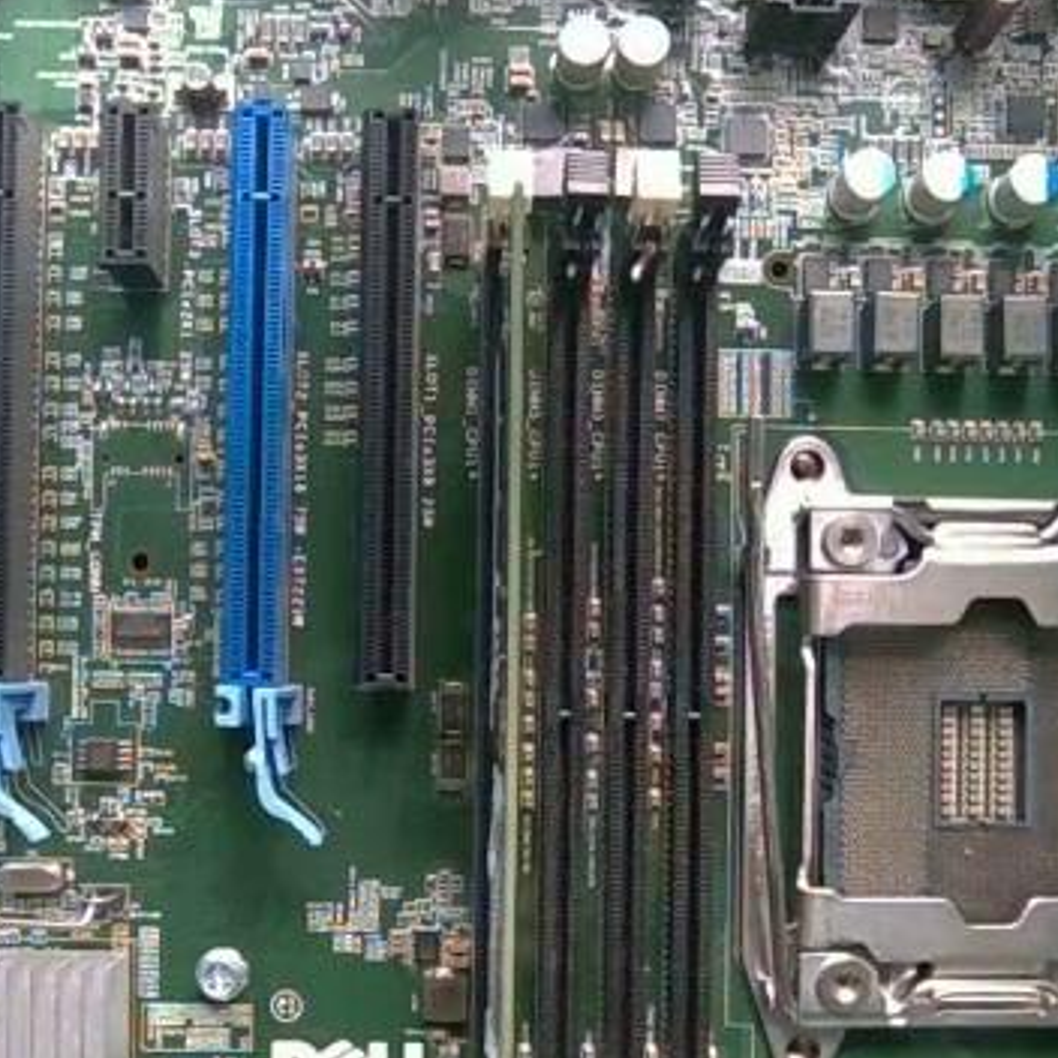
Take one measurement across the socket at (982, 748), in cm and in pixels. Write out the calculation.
Actual size ≈ 8.3 cm
Endpoints: (982, 509), (982, 1029)
Apparent size = 1029 - 509 = 520 px
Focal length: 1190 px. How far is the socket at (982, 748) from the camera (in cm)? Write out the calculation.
Depth = focal length × actual size / apparent size = 1190 × 8.3 / 520 = 19.0 cm
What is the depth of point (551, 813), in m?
0.189
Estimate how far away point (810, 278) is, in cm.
19.2
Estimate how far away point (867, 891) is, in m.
0.188
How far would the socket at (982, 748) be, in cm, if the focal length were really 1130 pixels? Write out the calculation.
Depth = focal length × actual size / apparent size = 1130 × 8.3 / 520 = 18.0 cm
